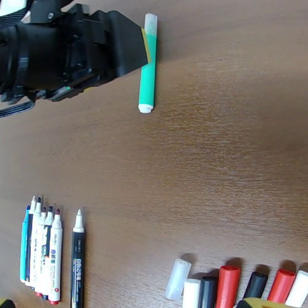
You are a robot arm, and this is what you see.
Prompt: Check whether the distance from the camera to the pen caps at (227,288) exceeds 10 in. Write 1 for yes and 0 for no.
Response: 0

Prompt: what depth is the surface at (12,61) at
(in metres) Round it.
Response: 0.14 m

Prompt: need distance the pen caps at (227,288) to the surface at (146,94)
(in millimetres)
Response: 199 mm

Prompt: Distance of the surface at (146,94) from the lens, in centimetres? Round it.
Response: 26 cm

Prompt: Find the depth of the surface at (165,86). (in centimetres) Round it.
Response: 27 cm

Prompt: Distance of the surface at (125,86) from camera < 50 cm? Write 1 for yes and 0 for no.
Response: 1

